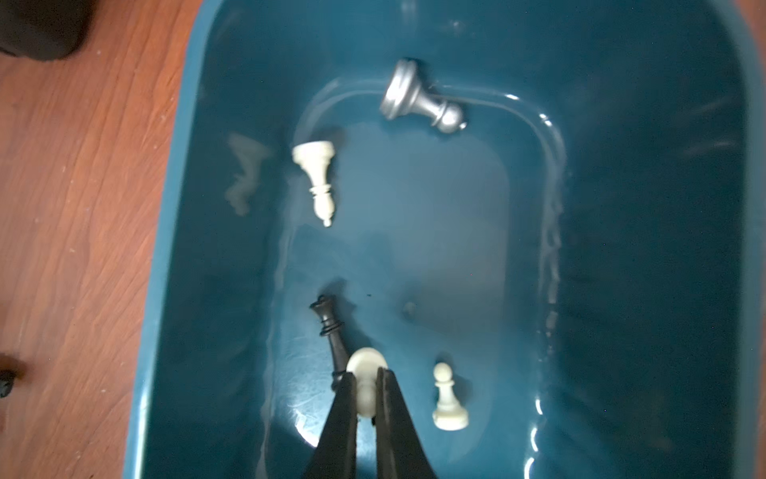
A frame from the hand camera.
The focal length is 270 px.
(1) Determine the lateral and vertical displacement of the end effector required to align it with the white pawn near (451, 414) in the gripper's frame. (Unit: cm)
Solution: 3.6 centimetres to the right and 3.8 centimetres down.
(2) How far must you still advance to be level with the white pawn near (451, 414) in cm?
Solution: 1.5 centimetres.
